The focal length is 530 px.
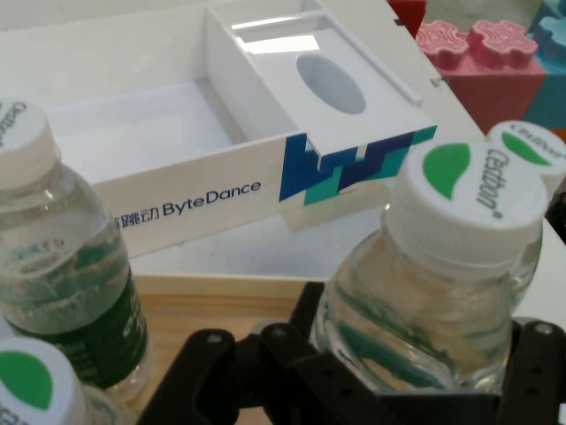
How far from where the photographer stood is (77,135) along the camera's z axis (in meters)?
0.471

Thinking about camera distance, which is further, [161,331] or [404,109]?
[404,109]

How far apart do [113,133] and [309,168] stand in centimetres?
18.8

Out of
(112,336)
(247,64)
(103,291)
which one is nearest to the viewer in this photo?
(103,291)

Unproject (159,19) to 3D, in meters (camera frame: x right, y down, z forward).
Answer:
(-0.109, -0.171, 0.477)

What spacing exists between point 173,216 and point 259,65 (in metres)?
0.147

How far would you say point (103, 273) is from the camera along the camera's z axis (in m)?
0.229

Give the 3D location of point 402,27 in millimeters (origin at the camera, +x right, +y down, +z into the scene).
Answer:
(145, -224, 654)

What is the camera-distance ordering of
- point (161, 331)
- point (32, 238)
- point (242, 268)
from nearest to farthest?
point (32, 238) → point (161, 331) → point (242, 268)

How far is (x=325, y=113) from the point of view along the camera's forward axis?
0.402 metres

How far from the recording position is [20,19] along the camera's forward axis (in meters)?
0.597

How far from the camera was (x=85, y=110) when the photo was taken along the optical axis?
19.51 inches

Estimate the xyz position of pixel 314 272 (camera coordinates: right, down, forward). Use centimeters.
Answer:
(2.3, 4.5, 39.5)

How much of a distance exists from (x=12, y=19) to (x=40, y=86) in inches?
7.13

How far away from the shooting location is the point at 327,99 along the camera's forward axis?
1.497 feet

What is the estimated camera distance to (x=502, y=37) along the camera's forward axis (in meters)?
1.089

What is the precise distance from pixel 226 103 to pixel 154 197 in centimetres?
18.5

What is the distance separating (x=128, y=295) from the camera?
0.258 metres

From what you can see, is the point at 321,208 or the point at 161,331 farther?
the point at 321,208

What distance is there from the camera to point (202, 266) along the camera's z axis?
0.392 meters

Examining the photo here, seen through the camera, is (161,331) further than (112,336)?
Yes

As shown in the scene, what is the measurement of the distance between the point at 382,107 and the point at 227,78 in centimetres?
15.4

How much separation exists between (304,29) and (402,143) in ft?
0.537
